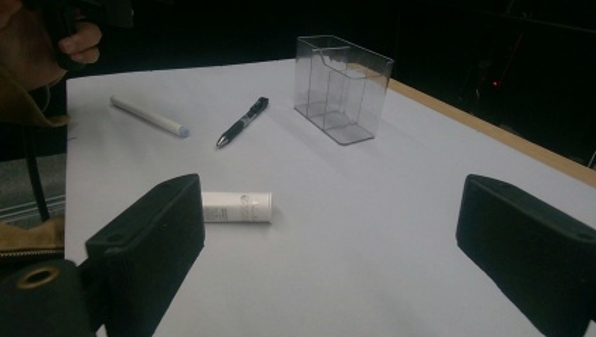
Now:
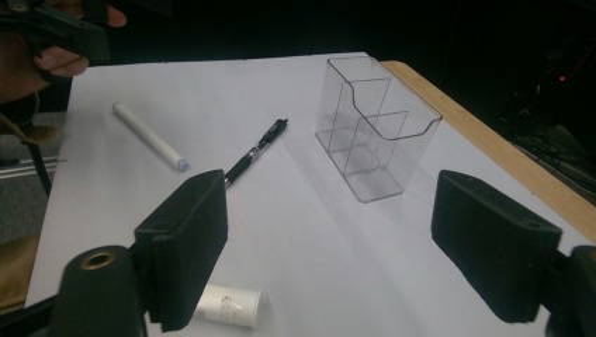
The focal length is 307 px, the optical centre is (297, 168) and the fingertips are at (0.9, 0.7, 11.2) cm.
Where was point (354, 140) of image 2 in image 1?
[327, 109]
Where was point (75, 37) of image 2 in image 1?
[106, 6]
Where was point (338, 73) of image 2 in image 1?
[308, 46]
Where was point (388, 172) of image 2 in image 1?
[359, 125]
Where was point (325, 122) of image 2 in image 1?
[301, 99]
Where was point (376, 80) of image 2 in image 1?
[340, 49]
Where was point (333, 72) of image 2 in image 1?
[304, 47]
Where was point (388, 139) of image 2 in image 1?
[354, 79]
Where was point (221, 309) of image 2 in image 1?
[241, 204]
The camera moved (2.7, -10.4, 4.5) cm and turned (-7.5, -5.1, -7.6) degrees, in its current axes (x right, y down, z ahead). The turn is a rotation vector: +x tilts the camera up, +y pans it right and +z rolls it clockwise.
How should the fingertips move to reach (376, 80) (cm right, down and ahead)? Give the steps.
Same point in image 1: (340, 49)
Lens distortion: small
With the camera's turn undone = (340, 49) rotated by (7.5, 5.1, 7.6) degrees = (391, 7)
Parallax in y = 7 - 80 = -73 px
Pixels from centre = 7 - 168 = -161 px
Depth = (focal length * move down - pixels from centre * move ahead) / parallax = (307 * (-10.4) - (-161) * 4.5) / (-73) = (-3192.8 - (-724.5)) / (-73) = -2468.3 / (-73) = 33.8 cm
Right of the camera = (x - centre x) * depth / focal length = (376 - 297) * 33.8 / 307 = 8.7 cm
Down from the camera = (y - centre y) * depth / focal length = (80 - 168) * 33.8 / 307 = -9.7 cm
Offset = (right, down, depth) - fingertips = (8.7, -9.7, 33.8) - (0.9, 0.7, 11.2) = (7.8, -10.4, 22.6) cm
Between the fingers? no
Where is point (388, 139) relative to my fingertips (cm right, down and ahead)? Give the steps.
Same point in image 1: (354, 79)
Lens distortion: small
With the camera's turn undone = (354, 79) rotated by (7.5, 5.1, 7.6) degrees = (401, 42)
Parallax in y = 42 - 139 = -97 px
Pixels from centre = 42 - 168 = -126 px
Depth = (focal length * move down - pixels from centre * move ahead) / parallax = (307 * (-10.4) - (-126) * 4.5) / (-97) = (-3192.8 - (-567)) / (-97) = -2625.8 / (-97) = 27.1 cm
Right of the camera = (x - centre x) * depth / focal length = (388 - 297) * 27.1 / 307 = 8.0 cm
Down from the camera = (y - centre y) * depth / focal length = (139 - 168) * 27.1 / 307 = -2.6 cm
Offset = (right, down, depth) - fingertips = (8.0, -2.6, 27.1) - (0.9, 0.7, 11.2) = (7.1, -3.3, 15.9) cm
Between the fingers? no
